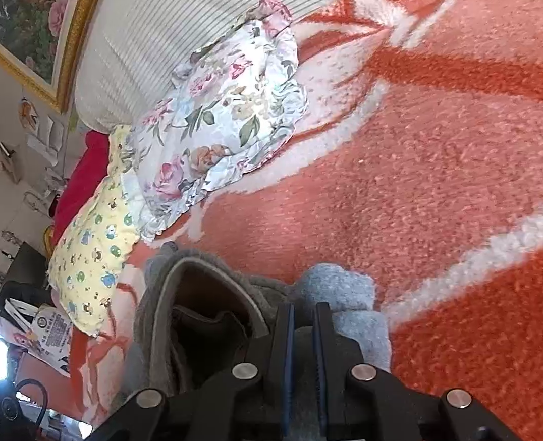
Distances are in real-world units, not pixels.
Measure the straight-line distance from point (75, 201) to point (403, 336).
93.1 cm.
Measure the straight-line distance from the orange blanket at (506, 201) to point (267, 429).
14.5 cm.
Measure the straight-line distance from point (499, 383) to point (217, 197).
39.7 cm.
